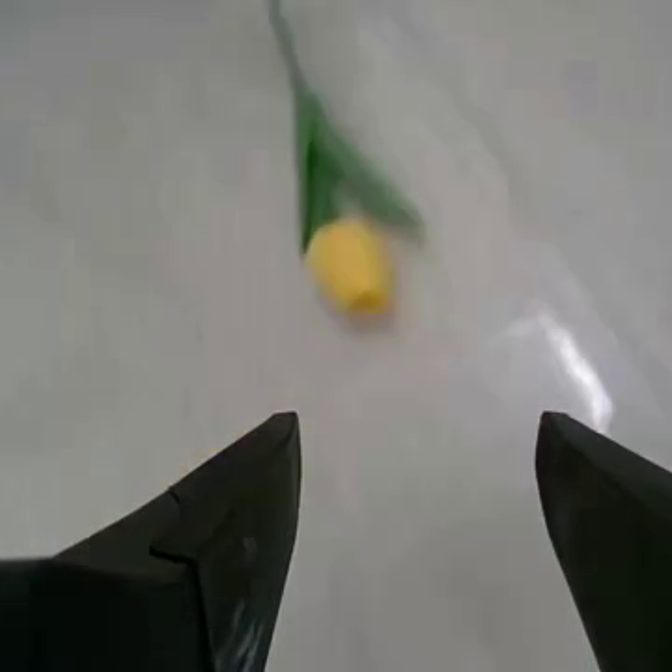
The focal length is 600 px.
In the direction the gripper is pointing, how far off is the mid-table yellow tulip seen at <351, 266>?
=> 169 millimeters from the fingertips.
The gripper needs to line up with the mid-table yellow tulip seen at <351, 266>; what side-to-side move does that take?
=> It comes to 18 millimeters left.
